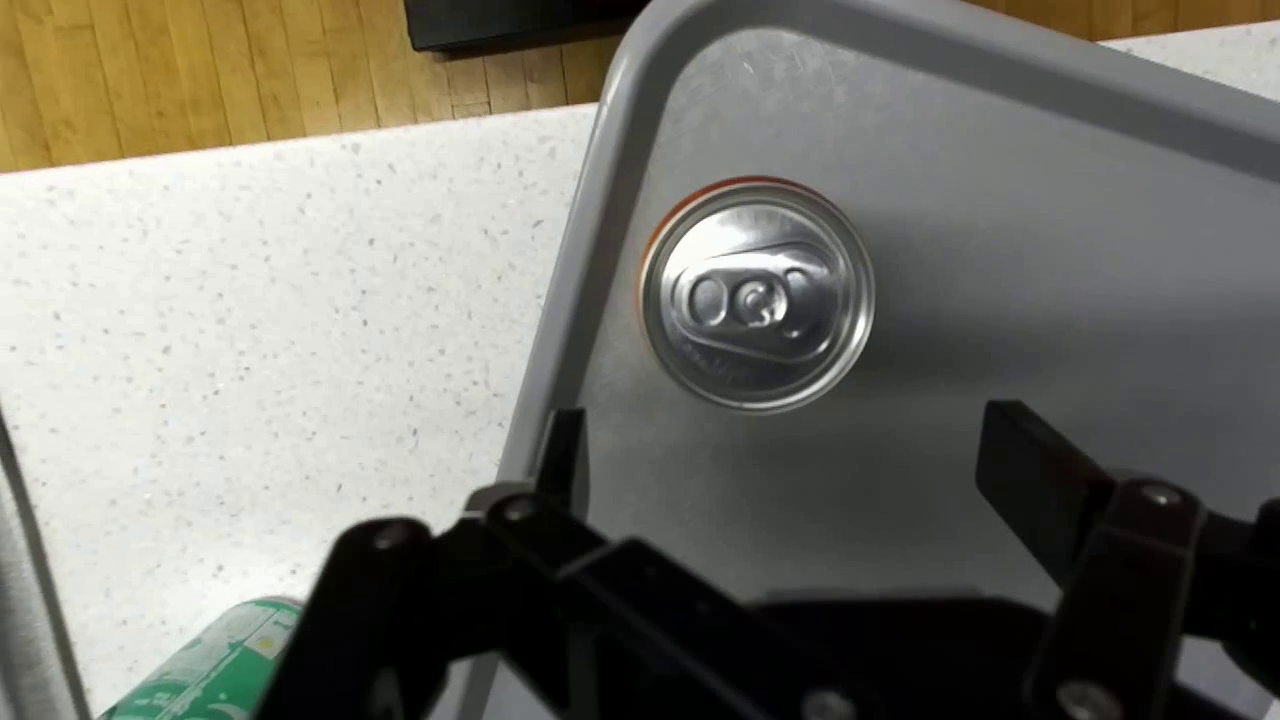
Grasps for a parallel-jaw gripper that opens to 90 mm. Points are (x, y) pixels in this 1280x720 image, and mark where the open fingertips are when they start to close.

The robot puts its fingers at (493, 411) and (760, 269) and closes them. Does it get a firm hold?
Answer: No

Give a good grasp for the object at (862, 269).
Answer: [[636, 375], [862, 194]]

